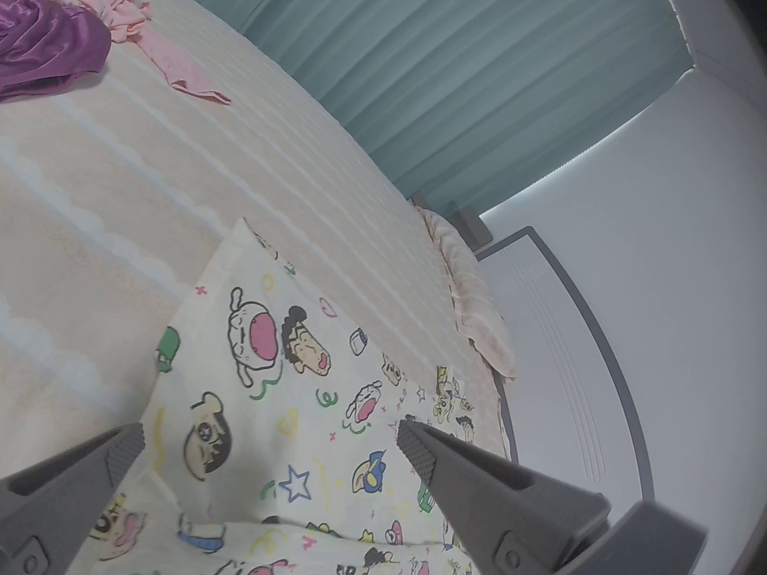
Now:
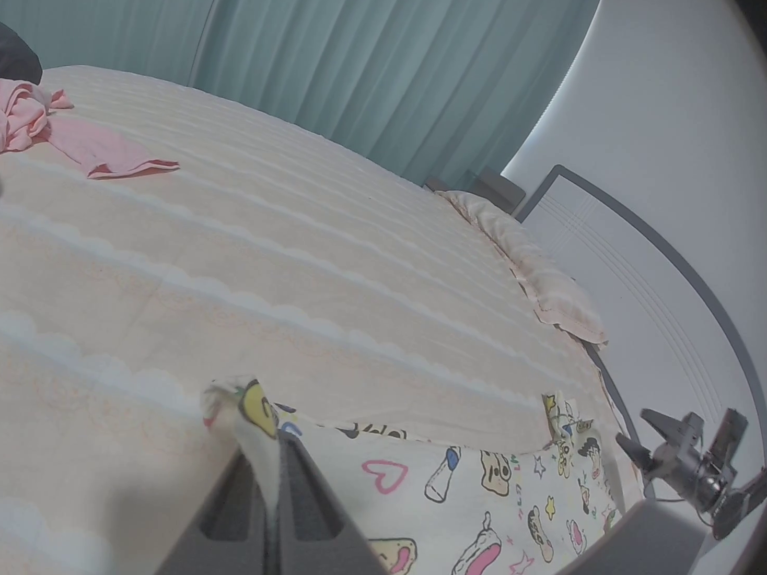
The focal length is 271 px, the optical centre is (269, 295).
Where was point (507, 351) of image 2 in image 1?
[417, 321]
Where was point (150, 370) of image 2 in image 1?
[205, 206]
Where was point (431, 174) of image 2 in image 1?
[419, 192]
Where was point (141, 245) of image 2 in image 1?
[205, 144]
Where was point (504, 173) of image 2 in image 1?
[482, 216]
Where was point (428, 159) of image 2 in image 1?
[422, 178]
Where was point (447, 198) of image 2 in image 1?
[423, 214]
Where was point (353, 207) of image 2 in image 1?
[341, 183]
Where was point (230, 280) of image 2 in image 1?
[253, 185]
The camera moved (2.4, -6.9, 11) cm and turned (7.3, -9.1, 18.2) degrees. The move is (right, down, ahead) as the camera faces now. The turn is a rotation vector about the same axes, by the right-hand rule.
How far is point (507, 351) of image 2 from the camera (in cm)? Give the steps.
In image 1: (417, 321)
Lens distortion: too large to triangulate
Estimated depth ≈ 27.6 cm
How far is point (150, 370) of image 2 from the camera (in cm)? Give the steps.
In image 1: (205, 206)
Lens distortion: too large to triangulate
Estimated depth ≈ 12.5 cm
